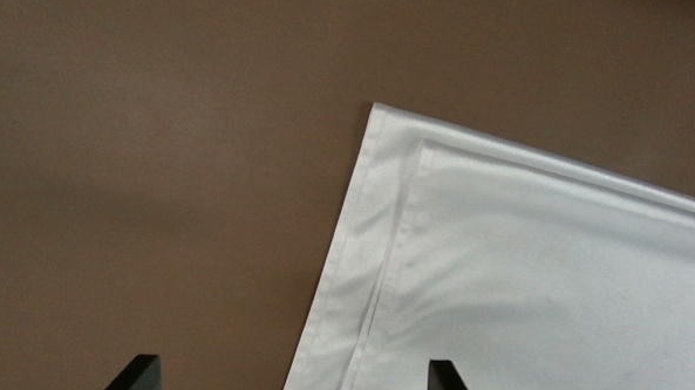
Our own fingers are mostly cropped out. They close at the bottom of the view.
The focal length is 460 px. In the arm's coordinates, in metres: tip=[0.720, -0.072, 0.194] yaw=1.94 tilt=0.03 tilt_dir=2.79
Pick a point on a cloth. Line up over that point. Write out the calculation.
Cloth: pixel (529, 267)
Where the gripper would land: (306, 271)
Offset right in the picture: about 0.178 m
Offset up in the picture: about 0.000 m
Picture right, in the arm's axes = (cos(yaw), sin(yaw)) = (cos(1.94), sin(1.94)) = (-0.361, 0.933)
Picture up, in the arm's axes = (-sin(yaw), cos(yaw)) = (-0.933, -0.361)
Move = offset right * picture right + offset up * picture up = 0.178 * (-0.361, 0.933) + 0.000 * (-0.933, -0.361) = (-0.064, 0.166) m
Goal = tip + move = (0.720, -0.072) + (-0.064, 0.166) = (0.656, 0.094) m
Distance to move = sqrt((-0.064)^2 + 0.166^2) = 0.178 m
Lined up before moving (within 0.02 m)? 0.178 >= 0.02, so no
